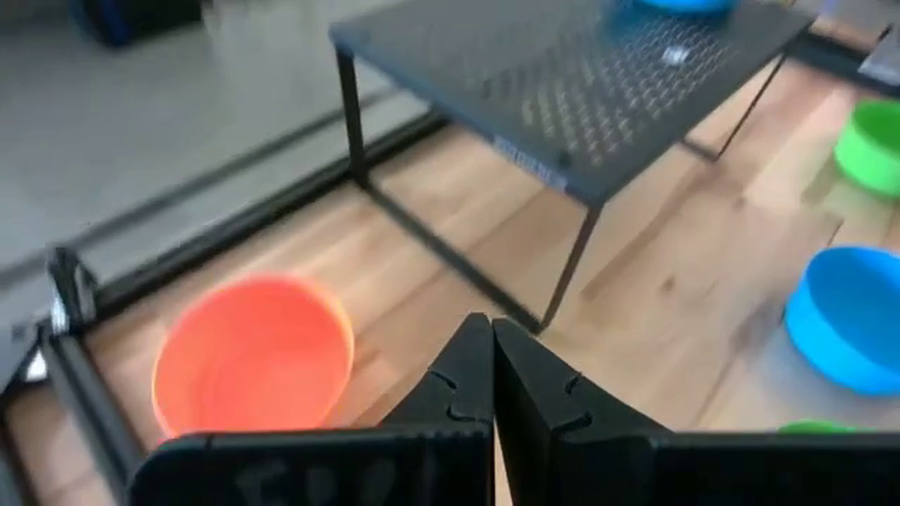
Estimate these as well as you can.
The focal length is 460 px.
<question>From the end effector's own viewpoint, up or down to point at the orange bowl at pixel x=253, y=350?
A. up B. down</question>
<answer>B</answer>
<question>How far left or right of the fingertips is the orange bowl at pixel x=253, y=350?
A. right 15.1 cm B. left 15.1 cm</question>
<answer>B</answer>
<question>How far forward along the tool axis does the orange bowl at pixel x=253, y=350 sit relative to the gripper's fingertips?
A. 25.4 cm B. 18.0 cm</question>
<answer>B</answer>
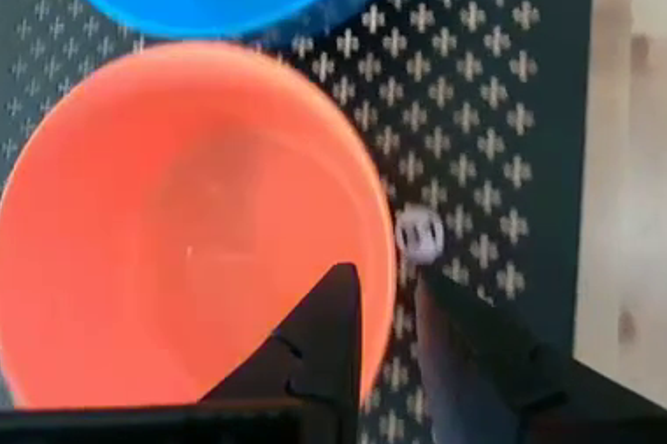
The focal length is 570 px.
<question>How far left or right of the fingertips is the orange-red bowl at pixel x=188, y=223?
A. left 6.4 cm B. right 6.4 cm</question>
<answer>A</answer>
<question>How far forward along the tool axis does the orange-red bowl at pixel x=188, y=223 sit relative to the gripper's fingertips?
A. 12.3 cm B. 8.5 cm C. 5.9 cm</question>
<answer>B</answer>
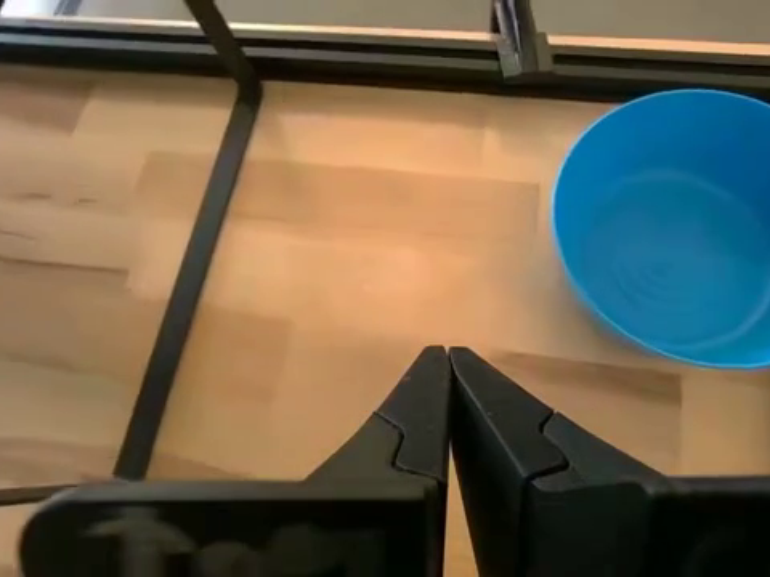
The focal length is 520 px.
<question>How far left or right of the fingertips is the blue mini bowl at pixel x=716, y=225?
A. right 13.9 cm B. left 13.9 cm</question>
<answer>A</answer>
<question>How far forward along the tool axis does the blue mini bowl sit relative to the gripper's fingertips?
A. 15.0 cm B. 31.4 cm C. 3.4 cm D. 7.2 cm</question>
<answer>A</answer>
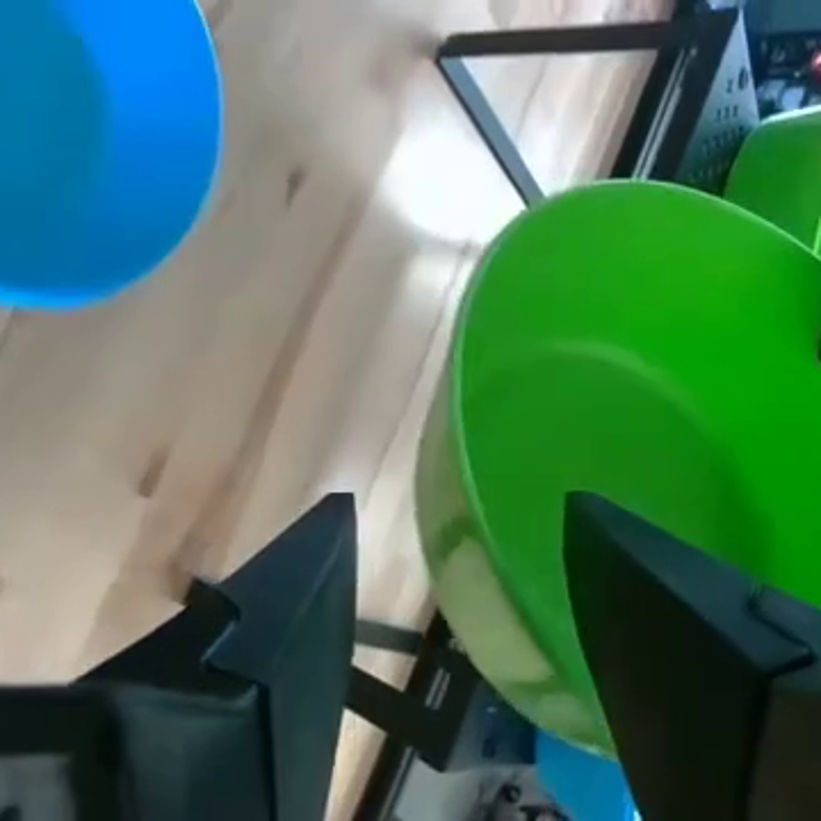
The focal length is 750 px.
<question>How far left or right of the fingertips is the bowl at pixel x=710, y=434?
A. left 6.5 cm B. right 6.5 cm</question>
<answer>B</answer>
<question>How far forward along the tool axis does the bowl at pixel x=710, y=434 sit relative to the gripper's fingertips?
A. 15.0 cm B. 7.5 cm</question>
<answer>B</answer>
